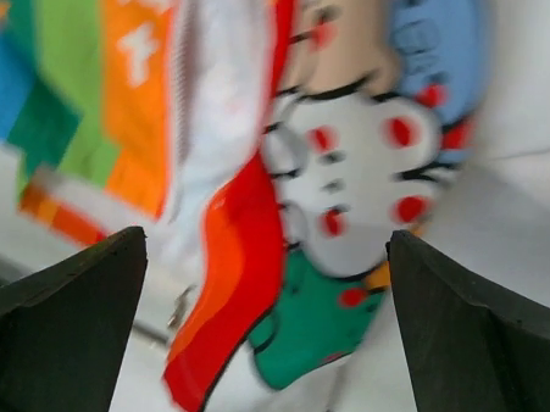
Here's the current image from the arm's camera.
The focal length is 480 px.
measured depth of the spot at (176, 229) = 12.1 in
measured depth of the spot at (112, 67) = 10.6 in
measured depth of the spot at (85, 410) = 4.3 in
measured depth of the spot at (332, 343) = 8.6 in
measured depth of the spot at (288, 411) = 10.3 in
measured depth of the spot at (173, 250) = 12.4 in
